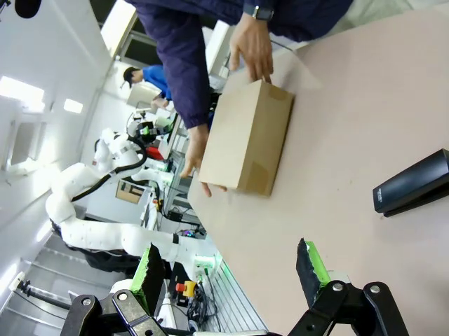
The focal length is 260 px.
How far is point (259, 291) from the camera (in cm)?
47.0
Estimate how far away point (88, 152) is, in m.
5.568
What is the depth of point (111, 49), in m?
5.025
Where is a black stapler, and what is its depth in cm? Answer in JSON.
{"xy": [418, 185], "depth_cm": 20.4}
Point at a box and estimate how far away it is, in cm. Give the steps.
Position in the image: (245, 143)
Opposite edges: (234, 188), (261, 80)
Apparent size = sqrt((261 - 234)^2 + (188 - 80)^2) = 111 px
Actual size: about 23.6 cm
Distance from the camera = focal length * actual size / apparent size = 260 * 23.6 / 111 = 55.3 cm
